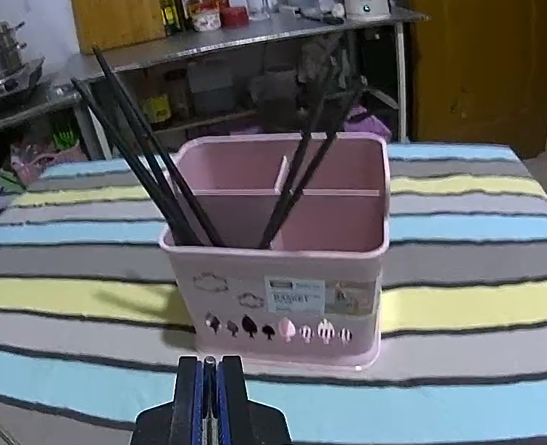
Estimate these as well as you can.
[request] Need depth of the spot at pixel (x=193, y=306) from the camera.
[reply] about 0.31 meters
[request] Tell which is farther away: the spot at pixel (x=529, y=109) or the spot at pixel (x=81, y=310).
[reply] the spot at pixel (x=529, y=109)
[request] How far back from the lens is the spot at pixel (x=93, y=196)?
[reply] about 0.58 meters
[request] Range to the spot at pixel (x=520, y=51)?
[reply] about 1.59 meters
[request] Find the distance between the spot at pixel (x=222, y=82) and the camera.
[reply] about 1.58 meters
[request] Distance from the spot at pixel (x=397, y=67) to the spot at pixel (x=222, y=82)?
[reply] about 0.63 meters
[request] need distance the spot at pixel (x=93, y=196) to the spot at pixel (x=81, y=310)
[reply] about 0.23 meters
